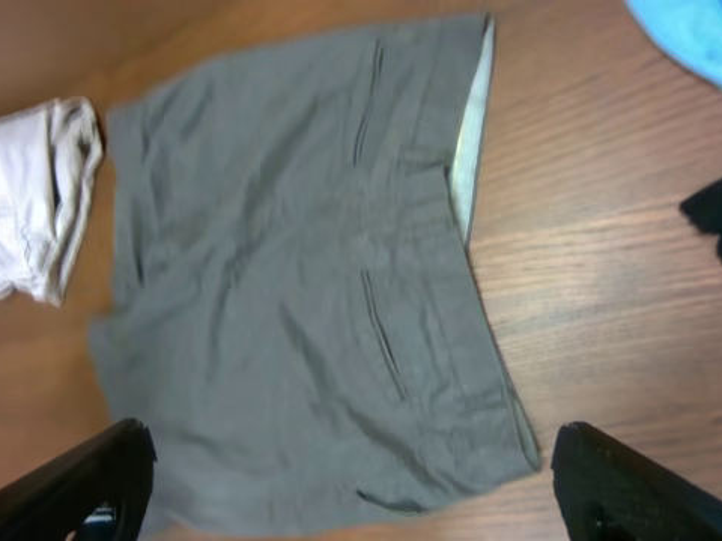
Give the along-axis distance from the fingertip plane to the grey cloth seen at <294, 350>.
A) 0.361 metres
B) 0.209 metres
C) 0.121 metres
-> A
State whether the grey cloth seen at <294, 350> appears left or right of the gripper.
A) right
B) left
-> B
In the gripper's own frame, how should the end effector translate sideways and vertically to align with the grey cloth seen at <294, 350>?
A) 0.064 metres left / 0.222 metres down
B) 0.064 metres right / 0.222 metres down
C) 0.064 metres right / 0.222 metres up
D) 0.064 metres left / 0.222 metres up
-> A
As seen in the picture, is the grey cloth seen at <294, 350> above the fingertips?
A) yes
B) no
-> A
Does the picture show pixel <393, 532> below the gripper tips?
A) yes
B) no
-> A
